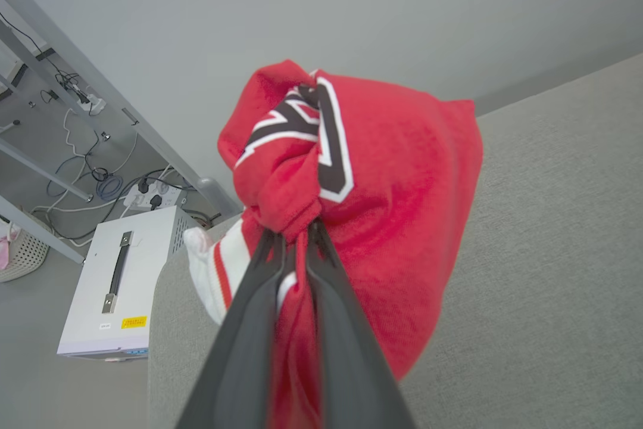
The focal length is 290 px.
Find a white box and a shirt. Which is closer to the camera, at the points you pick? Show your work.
White box: at (123, 280), depth ~ 66.1 cm
Shirt: at (397, 238), depth ~ 9.9 cm
Comparison: 9.9 < 66.1
Closer to the camera: shirt
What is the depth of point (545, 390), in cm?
21.3
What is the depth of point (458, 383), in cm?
23.3
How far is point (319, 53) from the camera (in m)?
0.458
